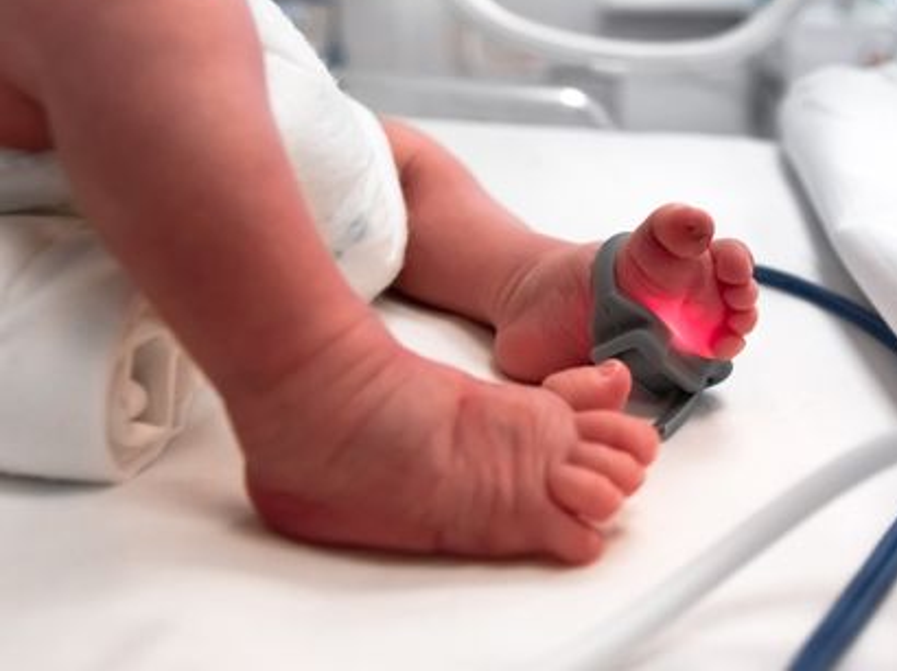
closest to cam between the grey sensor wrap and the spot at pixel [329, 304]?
Comparing the grey sensor wrap with the spot at pixel [329, 304], the nearer to the camera is the spot at pixel [329, 304].
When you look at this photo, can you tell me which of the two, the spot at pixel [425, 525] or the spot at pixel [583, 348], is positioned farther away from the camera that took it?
Of the spot at pixel [425, 525] and the spot at pixel [583, 348], the more distant from the viewpoint is the spot at pixel [583, 348].
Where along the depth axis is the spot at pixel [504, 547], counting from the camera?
As far as I can tell, the spot at pixel [504, 547] is 280 mm from the camera.
